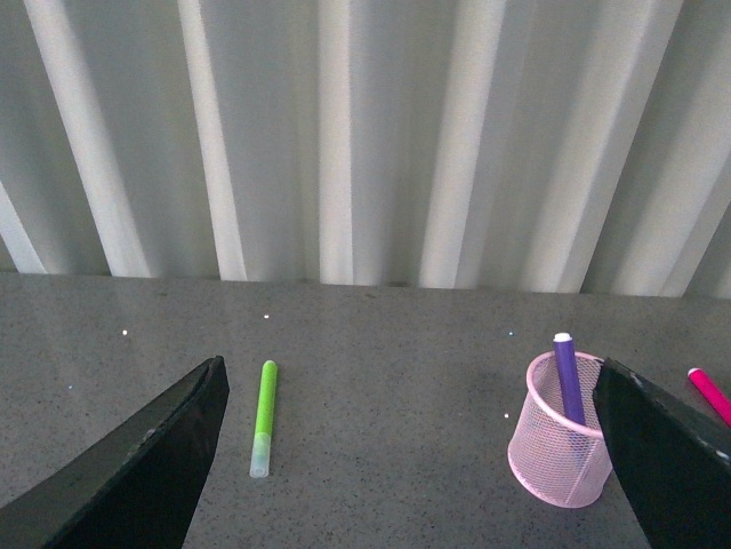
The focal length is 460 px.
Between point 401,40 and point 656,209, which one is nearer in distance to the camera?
point 401,40

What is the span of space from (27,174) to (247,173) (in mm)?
285

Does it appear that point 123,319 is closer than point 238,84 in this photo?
No

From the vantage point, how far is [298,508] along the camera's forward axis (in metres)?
0.364

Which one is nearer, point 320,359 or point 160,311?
point 320,359

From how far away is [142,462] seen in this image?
2.65 inches

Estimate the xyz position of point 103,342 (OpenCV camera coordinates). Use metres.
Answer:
(-0.305, 0.072, 0.526)

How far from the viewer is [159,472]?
72mm

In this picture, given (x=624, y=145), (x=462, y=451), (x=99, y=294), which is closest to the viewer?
(x=462, y=451)

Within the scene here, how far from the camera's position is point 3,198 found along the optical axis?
57.2cm

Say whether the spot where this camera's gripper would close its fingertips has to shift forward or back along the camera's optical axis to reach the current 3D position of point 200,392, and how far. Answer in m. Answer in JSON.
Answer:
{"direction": "back", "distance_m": 0.017}

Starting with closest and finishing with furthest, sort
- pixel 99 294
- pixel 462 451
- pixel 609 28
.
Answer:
pixel 462 451 < pixel 609 28 < pixel 99 294

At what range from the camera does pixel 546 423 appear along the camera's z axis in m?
0.346

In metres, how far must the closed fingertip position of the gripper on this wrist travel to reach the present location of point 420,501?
0.319

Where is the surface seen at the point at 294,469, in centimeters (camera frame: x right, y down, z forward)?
(-6.2, 16.4, 39.4)

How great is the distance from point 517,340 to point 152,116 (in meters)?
0.533

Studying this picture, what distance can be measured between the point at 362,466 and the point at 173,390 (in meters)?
0.349

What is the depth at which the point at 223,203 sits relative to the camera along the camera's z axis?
0.584 meters

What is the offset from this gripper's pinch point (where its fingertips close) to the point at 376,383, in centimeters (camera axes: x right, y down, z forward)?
(0.3, 8.9, 38.9)

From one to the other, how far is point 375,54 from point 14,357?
520 millimetres

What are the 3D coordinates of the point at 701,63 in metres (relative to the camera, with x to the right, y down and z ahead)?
(0.390, -0.252, 0.524)

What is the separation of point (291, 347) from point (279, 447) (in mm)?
143

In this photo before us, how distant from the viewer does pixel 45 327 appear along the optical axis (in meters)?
0.547

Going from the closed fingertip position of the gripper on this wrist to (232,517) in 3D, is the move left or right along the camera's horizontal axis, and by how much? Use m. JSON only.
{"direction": "left", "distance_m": 0.113}

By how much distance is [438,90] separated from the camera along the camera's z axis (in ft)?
1.780

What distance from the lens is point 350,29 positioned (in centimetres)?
46.6

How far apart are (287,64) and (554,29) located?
30.8 centimetres
